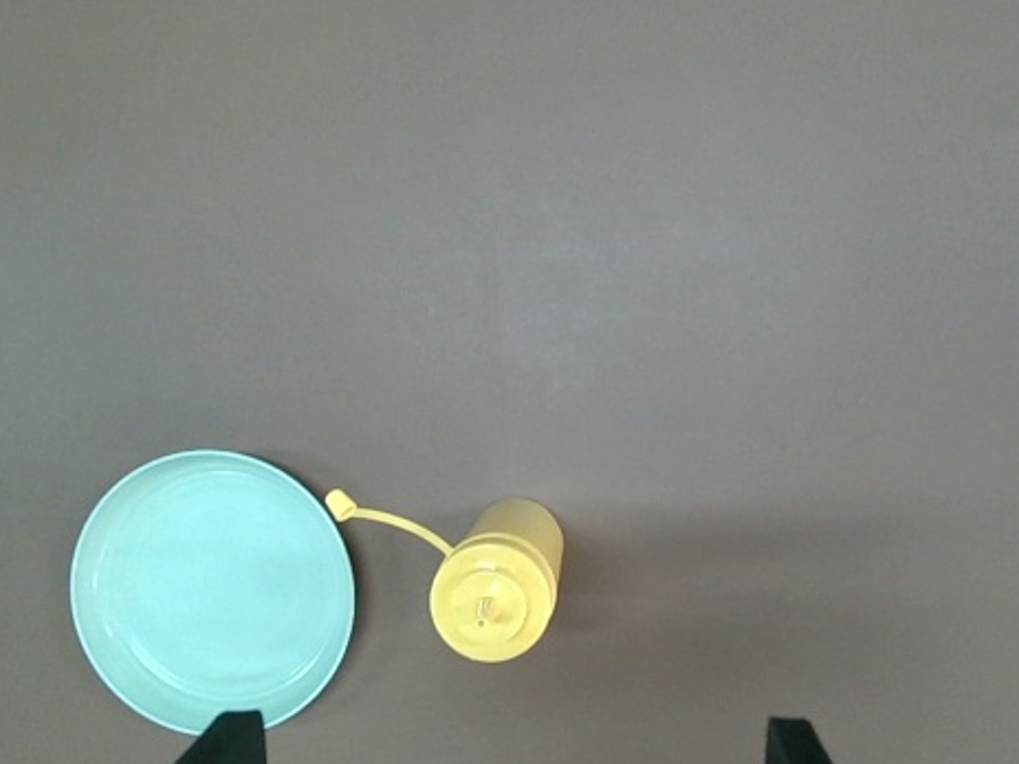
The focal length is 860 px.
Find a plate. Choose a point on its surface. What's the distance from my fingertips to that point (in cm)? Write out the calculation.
Where the fingertips would meet: at (523, 739), depth ≈ 16.4 cm
Plate: at (210, 569), depth ≈ 59.6 cm
Ahead = object depth - fingertip depth = 59.6 - 16.4 = 43.2 cm
Right of the fingertips ≈ -24.9 cm
Down from the fingertips ≈ 3.9 cm
Straight-line distance = √(ahead² + right² + down²) = √(43.2² + (-24.9)² + 3.9²) = 50.0 cm
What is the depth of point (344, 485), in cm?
59.6
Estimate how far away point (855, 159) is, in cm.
56.9
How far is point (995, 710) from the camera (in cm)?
58.6
